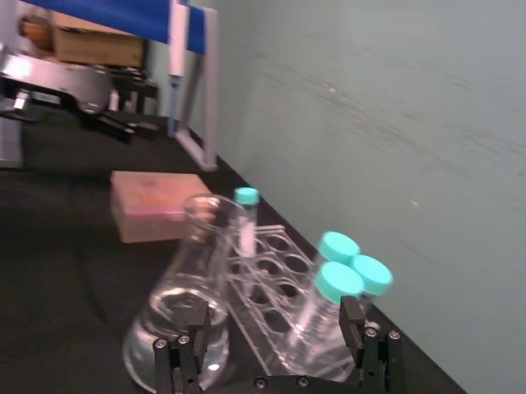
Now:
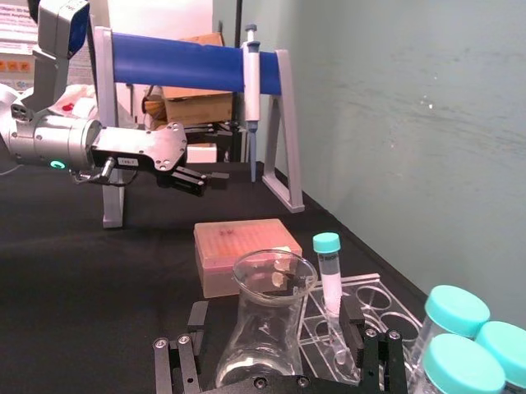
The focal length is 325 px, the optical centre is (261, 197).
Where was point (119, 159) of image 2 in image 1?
[35, 93]
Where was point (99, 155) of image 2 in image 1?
[8, 84]
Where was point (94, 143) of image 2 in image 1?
[3, 70]
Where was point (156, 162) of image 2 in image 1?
[81, 103]
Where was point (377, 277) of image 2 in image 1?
[281, 228]
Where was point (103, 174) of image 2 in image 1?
[20, 107]
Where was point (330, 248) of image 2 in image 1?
[251, 200]
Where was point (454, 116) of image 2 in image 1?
[350, 102]
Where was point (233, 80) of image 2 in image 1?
[158, 30]
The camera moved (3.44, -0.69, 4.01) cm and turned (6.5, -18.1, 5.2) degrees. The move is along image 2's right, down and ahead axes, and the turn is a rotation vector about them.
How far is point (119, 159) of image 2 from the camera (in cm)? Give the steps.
Match in image 1: (35, 93)
Lens distortion: small
Corrected for the turn = (35, 93) rotated by (-6.5, 18.1, -5.2) degrees = (161, 157)
Parallax in x = 161 - 119 = 42 px
Pixels from centre = 161 - 261 = -100 px
Depth = (focal length * move right - pixels from centre * move ahead) / parallax = (325 * 3.44 - (-100) * 4.01) / 42 = (1118 - (-401)) / 42 = 1519 / 42 = 36.2 cm
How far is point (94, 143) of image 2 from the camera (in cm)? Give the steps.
Match in image 1: (3, 70)
Lens distortion: small
Corrected for the turn = (3, 70) rotated by (-6.5, 18.1, -5.2) degrees = (139, 143)
Parallax in x = 139 - 94 = 45 px
Pixels from centre = 139 - 261 = -122 px
Depth = (focal length * move right - pixels from centre * move ahead) / parallax = (325 * 3.44 - (-122) * 4.01) / 45 = (1118 - (-489.22)) / 45 = 1607.22 / 45 = 35.7 cm
